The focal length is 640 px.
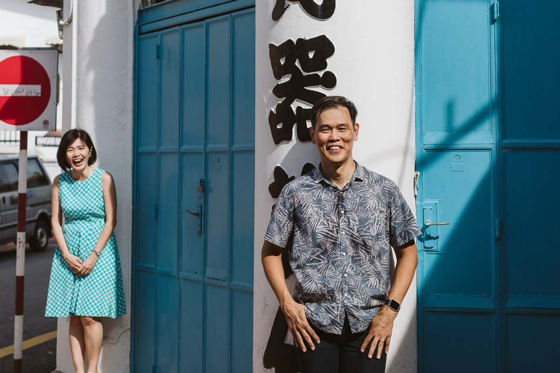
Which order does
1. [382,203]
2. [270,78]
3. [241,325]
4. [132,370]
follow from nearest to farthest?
[382,203], [270,78], [241,325], [132,370]

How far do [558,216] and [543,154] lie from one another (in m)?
0.35

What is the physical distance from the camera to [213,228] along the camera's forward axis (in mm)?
4501

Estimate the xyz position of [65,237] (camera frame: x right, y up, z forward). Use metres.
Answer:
(-1.60, -0.38, 4.79)

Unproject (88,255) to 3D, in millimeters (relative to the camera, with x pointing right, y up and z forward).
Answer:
(-1394, -504, 4673)

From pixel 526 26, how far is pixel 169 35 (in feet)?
8.42

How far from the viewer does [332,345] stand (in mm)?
2918

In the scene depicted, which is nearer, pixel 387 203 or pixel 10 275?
pixel 387 203

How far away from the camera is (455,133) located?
3.67 m

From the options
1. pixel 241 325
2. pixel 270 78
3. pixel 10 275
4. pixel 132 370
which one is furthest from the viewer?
pixel 10 275

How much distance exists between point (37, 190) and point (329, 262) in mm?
12115

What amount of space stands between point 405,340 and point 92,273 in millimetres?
2388

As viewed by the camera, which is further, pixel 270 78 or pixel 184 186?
pixel 184 186

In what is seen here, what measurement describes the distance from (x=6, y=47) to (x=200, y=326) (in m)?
23.3

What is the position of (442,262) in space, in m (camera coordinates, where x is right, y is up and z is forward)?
(0.92, -0.43, 3.68)

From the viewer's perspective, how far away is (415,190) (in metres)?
3.60

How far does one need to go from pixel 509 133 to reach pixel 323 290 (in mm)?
1529

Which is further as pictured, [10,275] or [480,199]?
[10,275]

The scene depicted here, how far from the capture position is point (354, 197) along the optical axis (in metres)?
2.97

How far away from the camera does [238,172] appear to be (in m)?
4.33

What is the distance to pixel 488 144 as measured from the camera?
3.64 metres

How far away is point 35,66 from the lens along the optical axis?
5.39 metres

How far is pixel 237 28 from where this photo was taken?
173 inches
